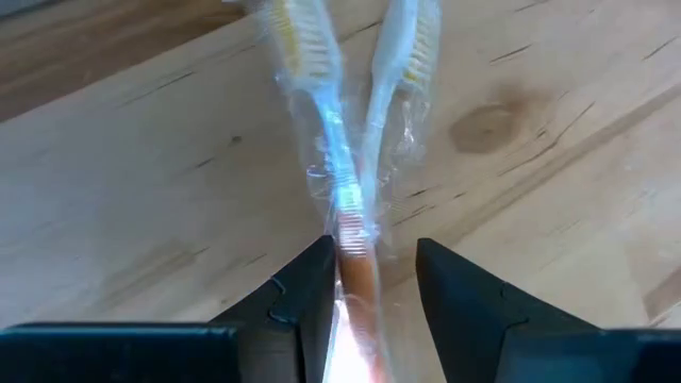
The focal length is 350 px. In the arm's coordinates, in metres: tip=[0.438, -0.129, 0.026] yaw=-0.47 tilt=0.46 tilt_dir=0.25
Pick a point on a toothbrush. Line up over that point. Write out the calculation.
Toothbrush: pixel (408, 47)
Where the gripper would land: (373, 253)
Gap right in the image ≈ 0.013 m
Gap up in the image ≈ 0.066 m
Image right, in the arm's axes = (cos(yaw), sin(yaw)) = (cos(-0.47), sin(-0.47)) = (0.892, -0.453)
Image up, in the arm's axes = (-sin(yaw), cos(yaw)) = (0.453, 0.892)
Move = gap right * image right + gap up * image up = 0.013 * (0.892, -0.453) + 0.066 * (0.453, 0.892) = (0.041, 0.053) m
New position = tip + move = (0.438, -0.129) + (0.041, 0.053) = (0.479, -0.076) m
Distance to move = sqrt(0.041^2 + 0.053^2) = 0.067 m
Lined up before the move (within 0.02 m)? 0.067 >= 0.02, so no
